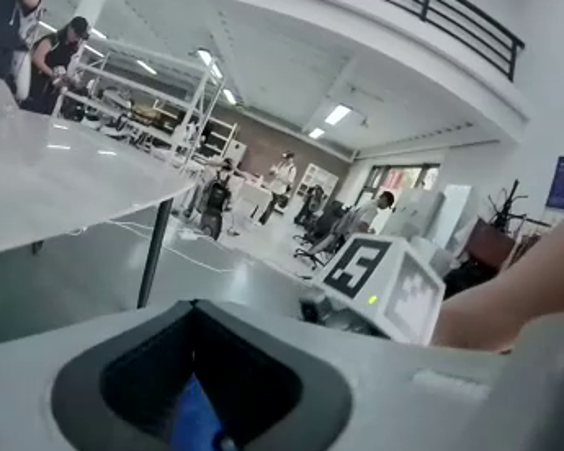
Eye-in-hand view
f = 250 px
closest to lens, the point at [311, 260] or the point at [303, 5]:
The point at [303, 5].
more remote of the point at [66, 255] and the point at [375, 92]:
The point at [375, 92].
which nearer the point at [252, 192] or the point at [262, 304]:
The point at [262, 304].
depth to the point at [85, 0]:
169 centimeters.
